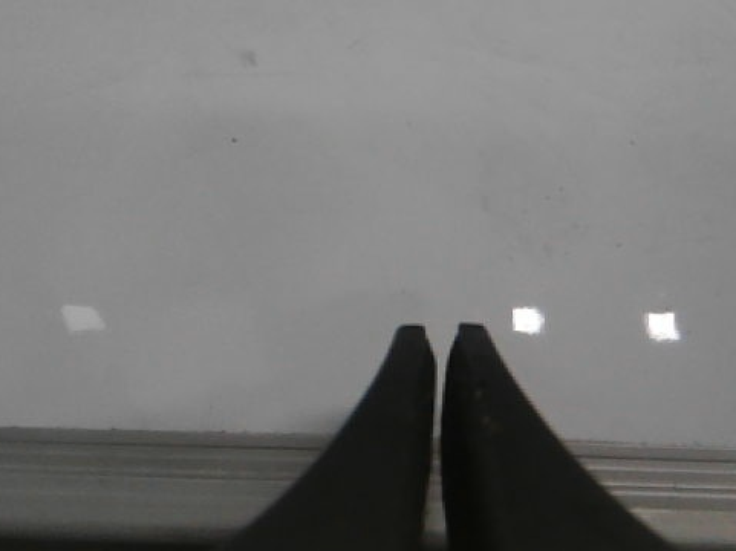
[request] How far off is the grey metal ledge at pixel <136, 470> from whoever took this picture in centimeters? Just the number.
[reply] 14.3
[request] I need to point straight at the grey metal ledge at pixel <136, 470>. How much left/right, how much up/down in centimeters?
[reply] 5.7 to the left, 3.2 down
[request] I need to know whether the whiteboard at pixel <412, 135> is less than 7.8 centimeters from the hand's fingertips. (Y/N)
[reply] Y
